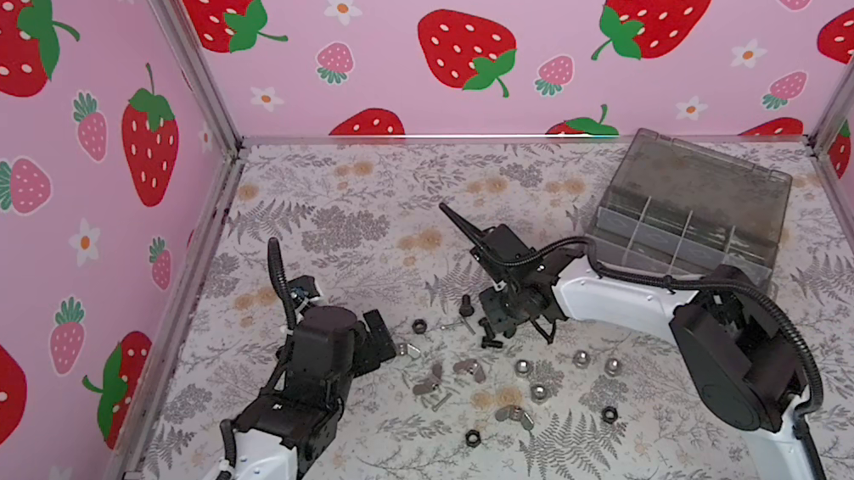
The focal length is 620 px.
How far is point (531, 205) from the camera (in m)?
1.137
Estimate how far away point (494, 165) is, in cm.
119.7
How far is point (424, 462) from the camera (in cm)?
84.8
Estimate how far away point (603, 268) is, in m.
0.671
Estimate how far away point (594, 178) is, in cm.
118.1
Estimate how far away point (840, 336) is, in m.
0.970
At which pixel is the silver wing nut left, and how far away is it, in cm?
(428, 383), 90.6 cm
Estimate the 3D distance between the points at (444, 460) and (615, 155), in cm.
65.5
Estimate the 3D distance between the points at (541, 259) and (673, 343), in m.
0.245
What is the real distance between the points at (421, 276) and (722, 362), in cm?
59.0
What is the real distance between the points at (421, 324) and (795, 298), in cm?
60.8
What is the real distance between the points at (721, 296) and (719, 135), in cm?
75.7
